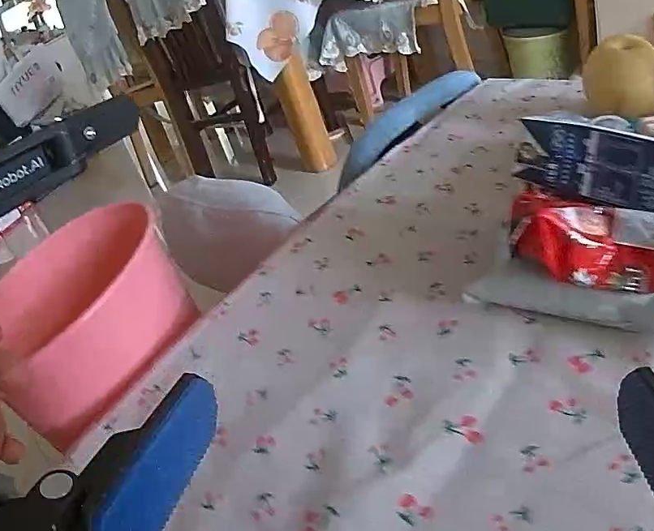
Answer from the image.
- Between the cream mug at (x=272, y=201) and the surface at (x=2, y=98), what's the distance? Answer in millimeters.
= not visible
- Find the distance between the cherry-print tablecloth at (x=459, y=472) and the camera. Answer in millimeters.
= 192
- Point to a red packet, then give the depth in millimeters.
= (x=605, y=249), 199mm
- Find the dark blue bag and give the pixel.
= (x=646, y=172)
